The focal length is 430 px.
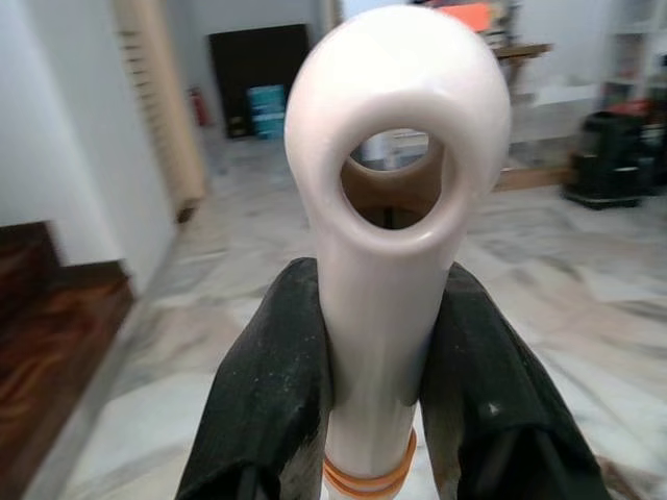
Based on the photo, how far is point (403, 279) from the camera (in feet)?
0.20

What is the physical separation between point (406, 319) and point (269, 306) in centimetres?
2.4

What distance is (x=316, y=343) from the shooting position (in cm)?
6.5

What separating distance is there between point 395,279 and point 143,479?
1.02 metres

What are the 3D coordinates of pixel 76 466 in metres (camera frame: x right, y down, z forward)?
(-0.561, 0.467, 0.911)

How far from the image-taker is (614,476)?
0.81m

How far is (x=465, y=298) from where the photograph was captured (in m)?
0.07

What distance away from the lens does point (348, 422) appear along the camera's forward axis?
8.3cm

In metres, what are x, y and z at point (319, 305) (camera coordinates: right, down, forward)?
(-0.003, 0.010, 0.072)

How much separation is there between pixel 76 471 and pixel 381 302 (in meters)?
1.11

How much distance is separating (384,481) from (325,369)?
5.0cm

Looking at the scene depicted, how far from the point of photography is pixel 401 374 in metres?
0.07

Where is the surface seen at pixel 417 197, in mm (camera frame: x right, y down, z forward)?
(12, -8, 66)

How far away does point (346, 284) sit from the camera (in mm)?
63

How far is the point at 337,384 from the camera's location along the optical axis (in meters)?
0.08

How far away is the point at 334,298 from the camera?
66 mm

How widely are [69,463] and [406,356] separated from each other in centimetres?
109.8

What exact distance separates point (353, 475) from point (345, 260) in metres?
0.06
